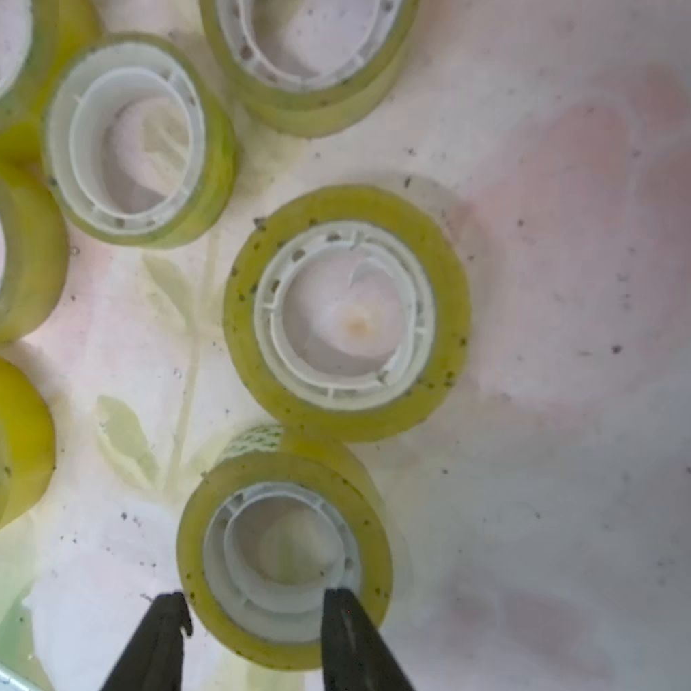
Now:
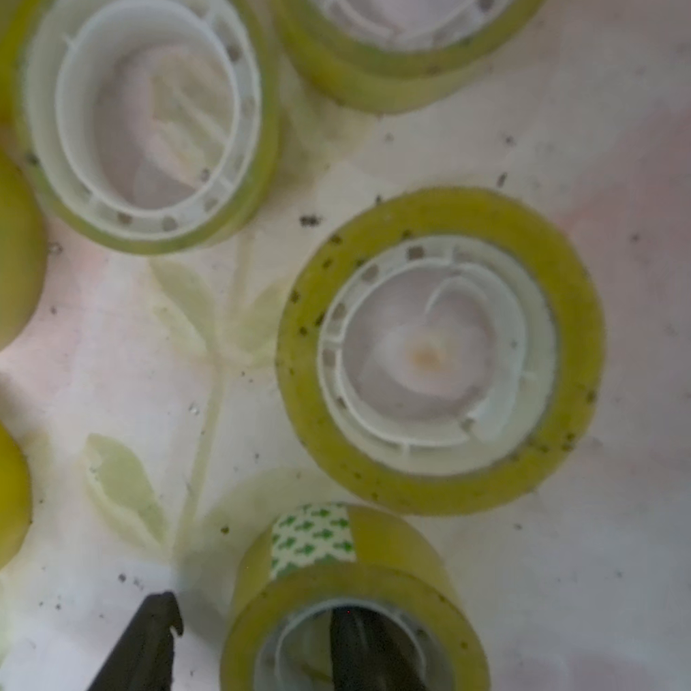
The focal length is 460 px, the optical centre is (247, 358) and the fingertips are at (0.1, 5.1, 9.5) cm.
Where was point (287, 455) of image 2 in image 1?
[249, 408]
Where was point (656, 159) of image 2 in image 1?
[531, 159]
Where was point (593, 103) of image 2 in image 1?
[474, 118]
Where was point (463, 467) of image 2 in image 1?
[371, 403]
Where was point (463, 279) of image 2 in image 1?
[372, 258]
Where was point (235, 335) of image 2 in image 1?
[207, 313]
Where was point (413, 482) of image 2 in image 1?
[331, 415]
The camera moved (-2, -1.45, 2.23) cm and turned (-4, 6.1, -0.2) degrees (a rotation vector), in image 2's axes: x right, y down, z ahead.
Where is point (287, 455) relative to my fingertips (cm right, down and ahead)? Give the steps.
Same point in image 1: (249, 408)
Lens distortion: small
Without the rotation = (249, 408) rotated by (4, -6.1, 0.2) degrees = (200, 376)
Disparity in x = 200 − 287 = -87 px
Pixels from centre = 200 − 247 = -47 px
Depth = (focal length × move right − pixels from centre × move ahead) / disparity = (460 × (-2) − (-47) × 2.23) / (-87) = (-920 − (-104.81)) / (-87) = -815.19 / (-87) = 9.4 cm
Right of the camera ≈ 0.8 cm
Down from the camera ≈ 1.8 cm
From the fingertips = (right, down, depth) − fingertips = (0.8, 1.8, 9.4) − (0.1, 5.1, 9.5) = (0.7, -3.3, -0.1) cm
If I closed now, would that point be between the fingertips? no
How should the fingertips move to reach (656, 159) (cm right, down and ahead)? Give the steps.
Same point in image 1: (531, 159)
Lens distortion: small
Without the rotation = (531, 159) rotated by (4, -6.1, 0.2) degrees = (476, 133)
Disparity in x = 476 − 656 = -180 px
Pixels from centre = 476 − 247 = 229 px
Depth = (focal length × move right − pixels from centre × move ahead) / disparity = (460 × (-2) − 229 × 2.23) / (-180) = (-920 − 510.67) / (-180) = -1430.67 / (-180) = 7.9 cm
Right of the camera ≈ 7.1 cm
Down from the camera ≈ -3.2 cm
From the fingertips = (right, down, depth) − fingertips = (7.1, -3.2, 7.9) − (0.1, 5.1, 9.5) = (7.0, -8.3, -1.6) cm
If I closed now, would that point be between the fingertips? no
